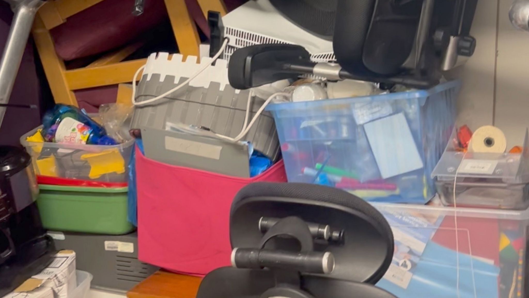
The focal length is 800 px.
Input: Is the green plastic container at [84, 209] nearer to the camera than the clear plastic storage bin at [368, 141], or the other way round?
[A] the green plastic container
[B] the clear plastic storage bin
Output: B
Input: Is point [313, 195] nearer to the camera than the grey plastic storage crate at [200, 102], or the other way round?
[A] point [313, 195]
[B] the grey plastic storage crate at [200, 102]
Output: A
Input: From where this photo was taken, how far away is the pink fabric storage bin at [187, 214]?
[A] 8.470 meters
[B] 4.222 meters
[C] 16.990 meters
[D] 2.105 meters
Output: D
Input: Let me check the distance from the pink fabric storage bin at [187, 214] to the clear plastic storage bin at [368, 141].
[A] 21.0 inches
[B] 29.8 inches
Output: A
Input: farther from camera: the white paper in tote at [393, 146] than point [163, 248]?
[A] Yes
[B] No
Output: B
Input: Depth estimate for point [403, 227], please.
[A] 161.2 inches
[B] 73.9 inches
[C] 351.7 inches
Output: B
